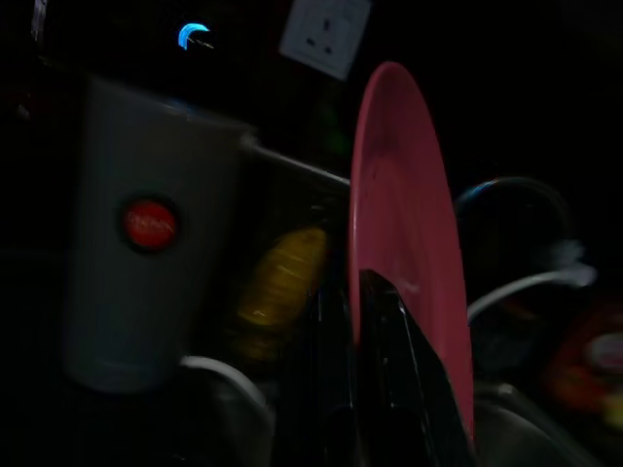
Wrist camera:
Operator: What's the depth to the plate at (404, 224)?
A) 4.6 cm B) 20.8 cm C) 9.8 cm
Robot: B)
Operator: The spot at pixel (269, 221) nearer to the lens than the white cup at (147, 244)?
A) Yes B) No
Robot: B)
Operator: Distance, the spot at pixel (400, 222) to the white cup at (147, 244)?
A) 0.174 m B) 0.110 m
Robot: A)
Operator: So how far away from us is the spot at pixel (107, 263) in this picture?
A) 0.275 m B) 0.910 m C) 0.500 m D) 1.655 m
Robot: A)
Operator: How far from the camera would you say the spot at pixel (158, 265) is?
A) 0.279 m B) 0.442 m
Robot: A)
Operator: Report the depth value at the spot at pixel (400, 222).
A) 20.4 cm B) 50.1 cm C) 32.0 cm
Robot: A)
